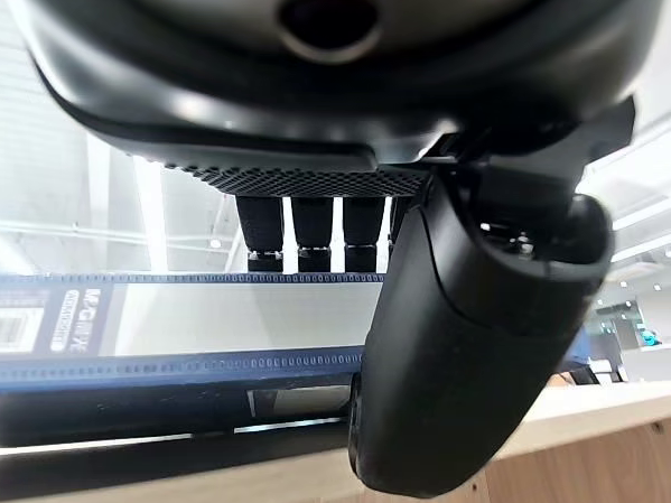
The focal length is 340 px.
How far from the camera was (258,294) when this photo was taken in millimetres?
115

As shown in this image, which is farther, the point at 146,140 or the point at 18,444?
the point at 18,444

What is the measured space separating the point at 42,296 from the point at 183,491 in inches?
2.75

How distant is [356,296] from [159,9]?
0.092 m

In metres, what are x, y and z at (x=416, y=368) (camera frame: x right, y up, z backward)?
(0.015, -0.021, -0.061)

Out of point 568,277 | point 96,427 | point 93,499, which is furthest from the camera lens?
point 96,427

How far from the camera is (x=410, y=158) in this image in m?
0.064

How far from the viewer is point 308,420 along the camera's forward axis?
13.3 cm

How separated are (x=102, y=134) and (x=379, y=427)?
0.260 ft

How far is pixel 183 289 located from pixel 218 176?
46 mm

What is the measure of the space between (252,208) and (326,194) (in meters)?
0.029

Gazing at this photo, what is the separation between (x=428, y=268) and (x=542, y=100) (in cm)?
2.8

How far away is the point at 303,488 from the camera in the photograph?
0.302 ft

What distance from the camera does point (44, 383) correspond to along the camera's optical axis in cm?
8.9

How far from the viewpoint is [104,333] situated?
99 millimetres

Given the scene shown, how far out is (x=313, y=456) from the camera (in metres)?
0.098

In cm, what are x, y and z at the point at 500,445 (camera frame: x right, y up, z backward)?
(3.3, -3.9, -6.6)

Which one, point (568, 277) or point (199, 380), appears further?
point (199, 380)

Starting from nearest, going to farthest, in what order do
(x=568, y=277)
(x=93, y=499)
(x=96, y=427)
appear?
(x=568, y=277) → (x=93, y=499) → (x=96, y=427)

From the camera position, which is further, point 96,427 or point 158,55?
point 96,427

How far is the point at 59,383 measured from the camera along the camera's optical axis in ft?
0.293

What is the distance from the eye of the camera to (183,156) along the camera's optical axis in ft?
0.216

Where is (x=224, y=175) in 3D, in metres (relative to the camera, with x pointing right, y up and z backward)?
(-0.027, 0.018, -0.083)
